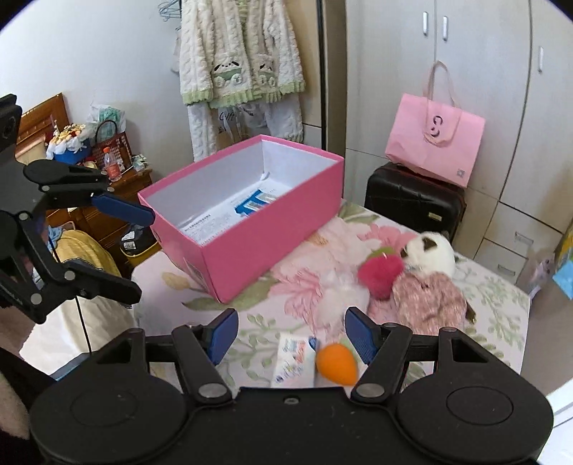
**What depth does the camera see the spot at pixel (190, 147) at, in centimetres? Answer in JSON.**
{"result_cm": 157.9}

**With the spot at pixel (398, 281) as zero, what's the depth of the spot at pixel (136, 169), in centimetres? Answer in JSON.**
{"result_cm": 78.2}

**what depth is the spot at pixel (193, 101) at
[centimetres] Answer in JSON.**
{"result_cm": 85.9}

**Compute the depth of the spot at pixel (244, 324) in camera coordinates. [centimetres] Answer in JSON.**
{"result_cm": 33.3}

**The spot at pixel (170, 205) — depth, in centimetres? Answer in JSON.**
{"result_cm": 43.1}

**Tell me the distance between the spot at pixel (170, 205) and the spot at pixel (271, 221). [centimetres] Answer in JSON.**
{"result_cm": 20.8}

